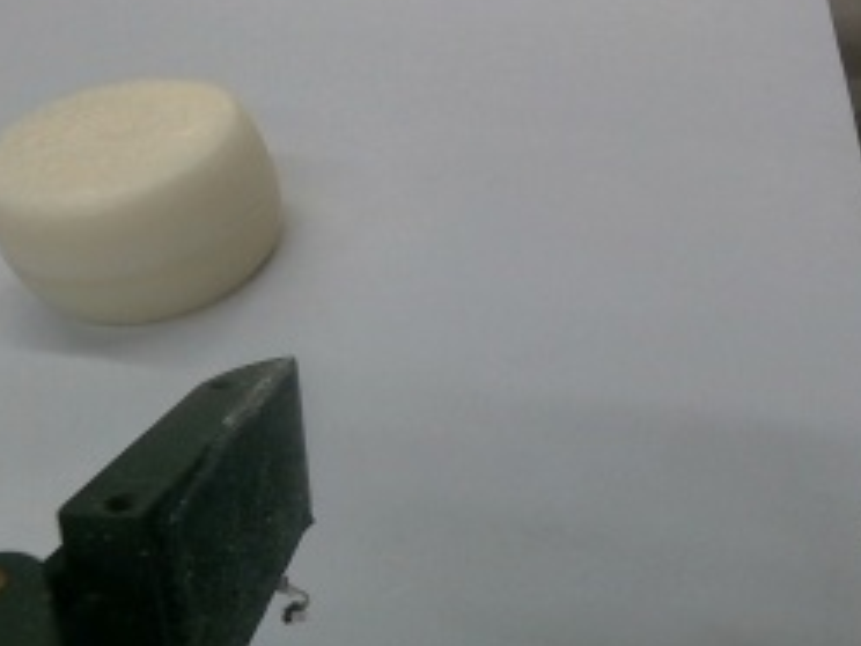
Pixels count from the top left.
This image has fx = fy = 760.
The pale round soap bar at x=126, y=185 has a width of 61mm.
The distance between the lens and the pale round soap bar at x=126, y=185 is 163mm.
